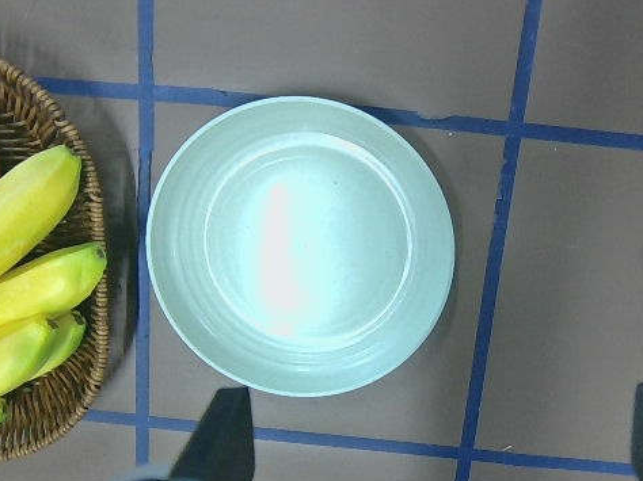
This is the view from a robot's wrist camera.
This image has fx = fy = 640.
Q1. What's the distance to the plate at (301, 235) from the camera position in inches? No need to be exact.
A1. Roughly 17 inches.

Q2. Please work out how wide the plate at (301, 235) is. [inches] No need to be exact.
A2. 8 inches or so.

